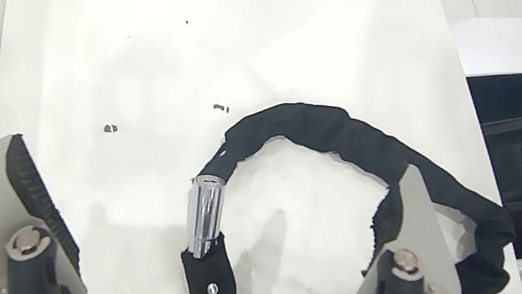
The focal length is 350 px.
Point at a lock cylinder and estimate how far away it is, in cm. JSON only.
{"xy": [205, 213], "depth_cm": 19.7}
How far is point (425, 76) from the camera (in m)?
0.281
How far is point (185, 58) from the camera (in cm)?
26.6
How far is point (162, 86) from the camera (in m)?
0.258
